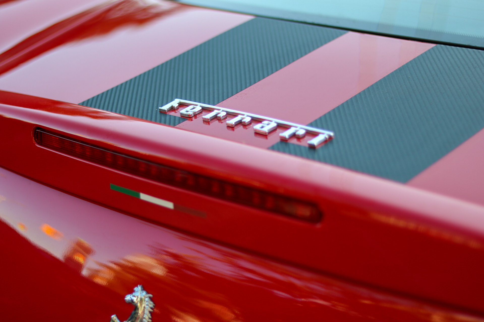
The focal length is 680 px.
**How much does the italian flag decal at (158, 201) measure along its longest side?
A: 34.4 cm B: 5.2 cm C: 9.8 cm D: 18.4 cm**
C

**Which would be longer on a tape measure, the red tail light lens at (181, 177) or the chrome ferrari emblem at (248, 119)?
A: the red tail light lens B: the chrome ferrari emblem**
A

